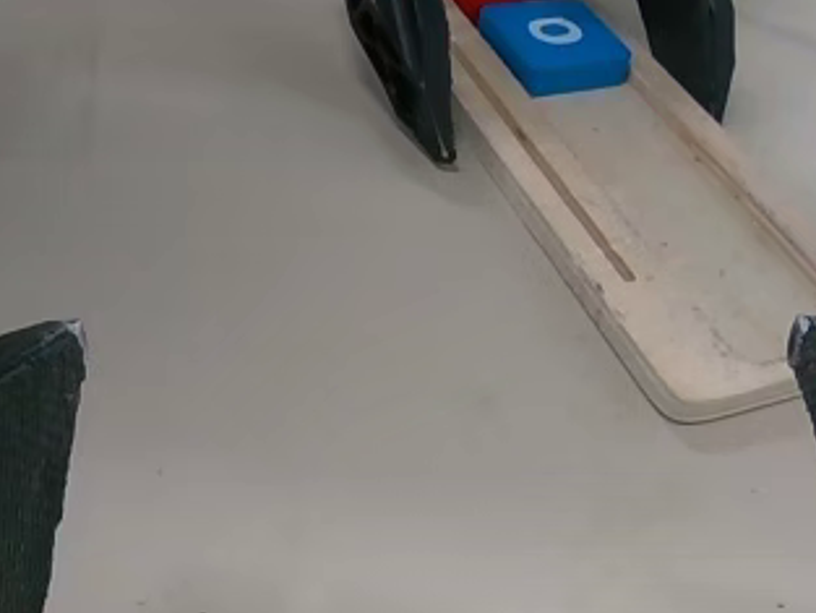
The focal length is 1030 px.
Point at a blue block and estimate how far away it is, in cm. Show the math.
Position in the image: (553, 45)
Opposite edges: (498, 54), (617, 37)
Span in pixels = sqrt((617 - 498)^2 + (54 - 37)^2) = 120 px
True span: about 3.2 cm
Distance = focal length * true span / span in pixels = 1030 * 3.2 / 120 = 27.5 cm
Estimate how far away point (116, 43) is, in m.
0.261
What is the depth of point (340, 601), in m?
0.154
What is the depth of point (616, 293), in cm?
20.4
